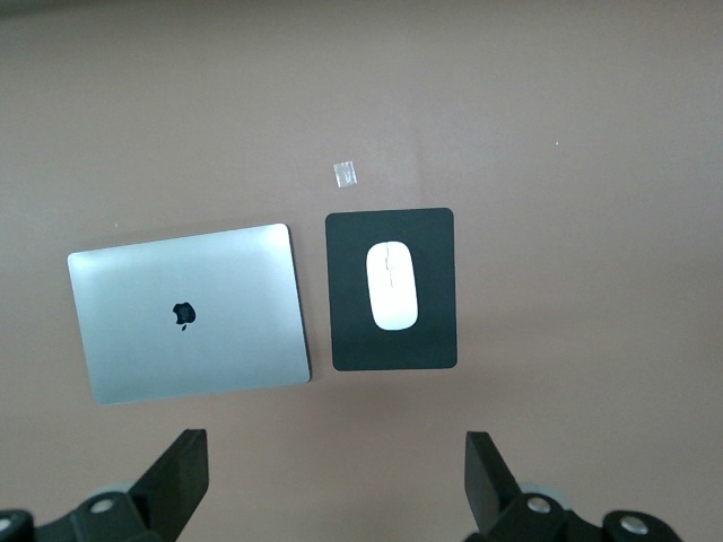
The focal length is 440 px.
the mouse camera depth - 56 cm
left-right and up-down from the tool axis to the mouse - Right 4 cm and up 4 cm
